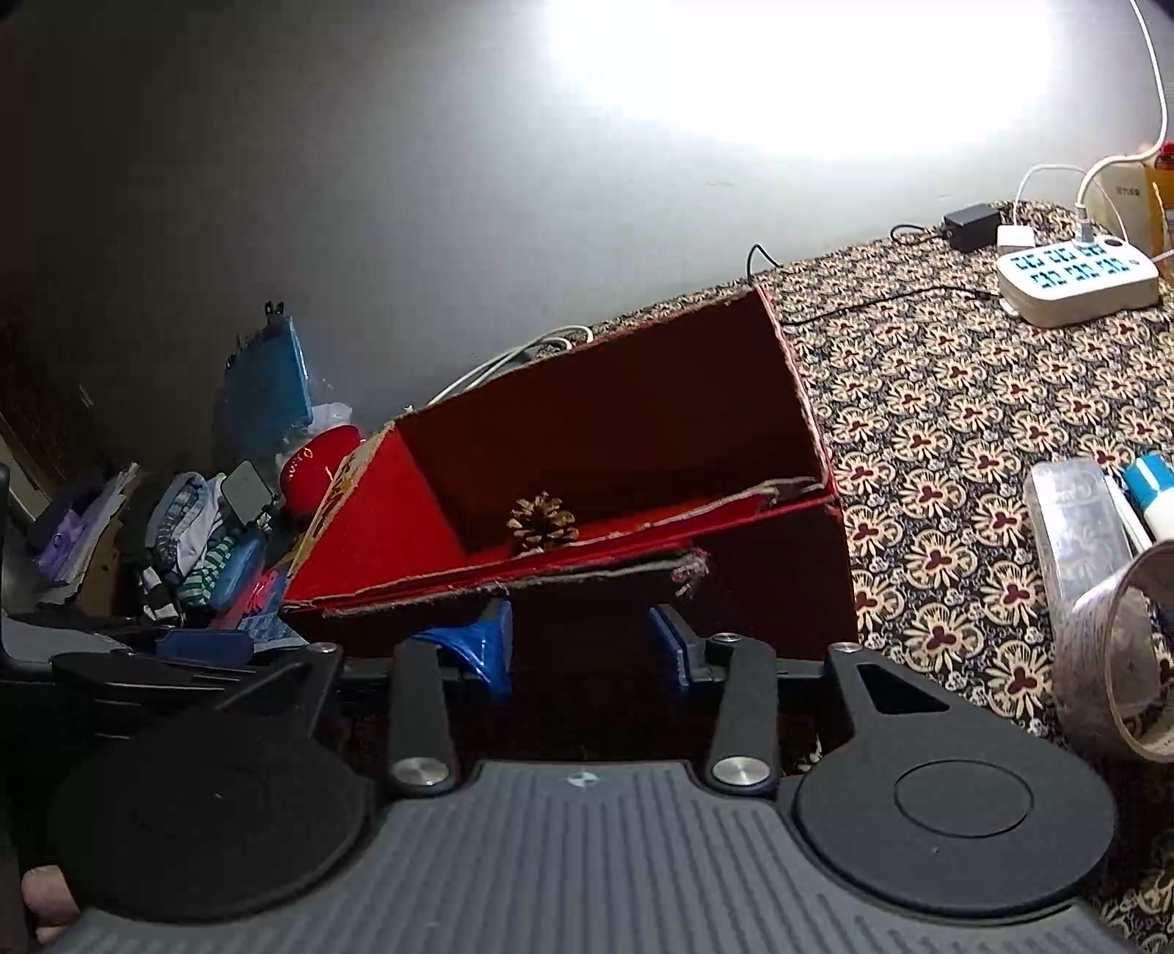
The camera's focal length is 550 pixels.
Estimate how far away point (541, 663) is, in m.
0.24
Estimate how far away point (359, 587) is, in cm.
32.9
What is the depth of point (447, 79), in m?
0.53
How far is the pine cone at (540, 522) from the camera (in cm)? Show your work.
Actual size ≈ 4.3 cm
Opposite edges: (512, 531), (570, 513)
Size in pixels = √((570 - 512)² + (531 - 513)²) = 61 px
Depth = focal length × actual size / size in pixels = 550 × 4.3 / 61 = 38.8 cm
